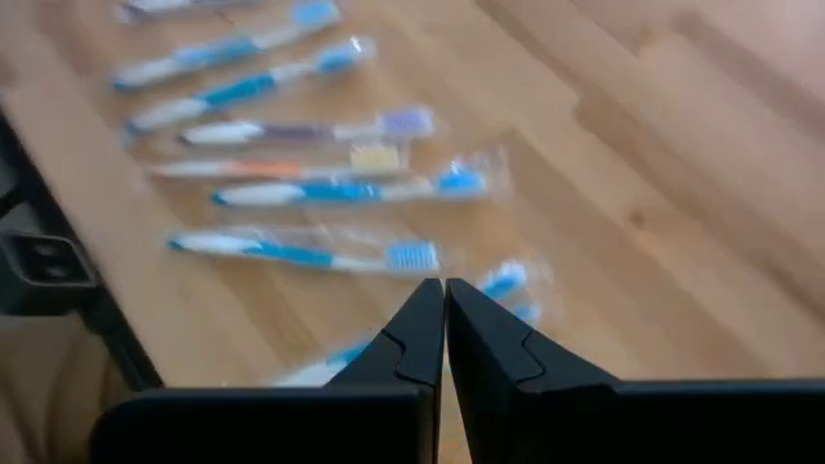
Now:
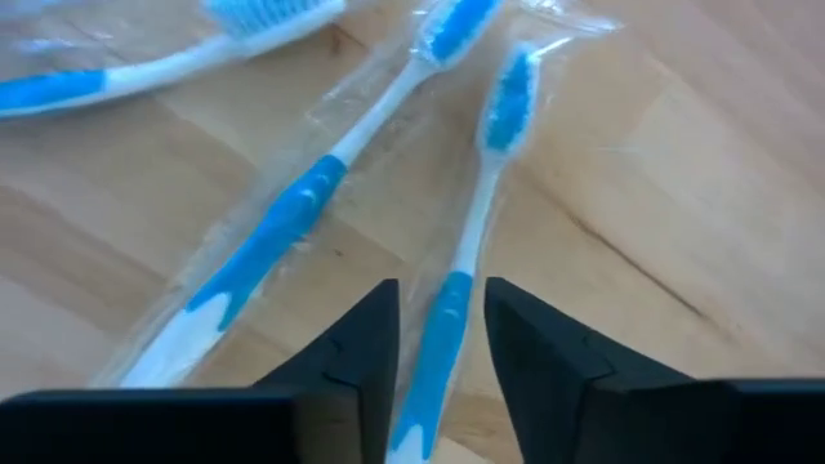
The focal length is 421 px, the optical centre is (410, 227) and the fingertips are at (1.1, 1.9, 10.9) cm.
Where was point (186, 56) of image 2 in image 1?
[368, 262]
